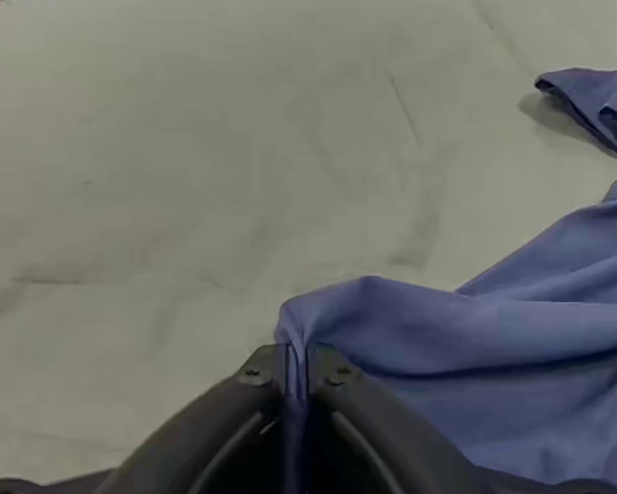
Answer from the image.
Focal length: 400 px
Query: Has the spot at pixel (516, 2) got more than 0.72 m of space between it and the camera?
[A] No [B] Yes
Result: A
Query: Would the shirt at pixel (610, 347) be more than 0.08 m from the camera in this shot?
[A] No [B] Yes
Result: B
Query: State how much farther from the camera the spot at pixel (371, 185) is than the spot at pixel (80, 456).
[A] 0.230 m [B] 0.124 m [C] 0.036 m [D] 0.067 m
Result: D
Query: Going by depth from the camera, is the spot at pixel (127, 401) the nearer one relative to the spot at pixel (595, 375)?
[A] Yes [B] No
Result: B
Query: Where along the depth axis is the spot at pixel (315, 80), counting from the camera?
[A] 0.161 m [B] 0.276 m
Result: B
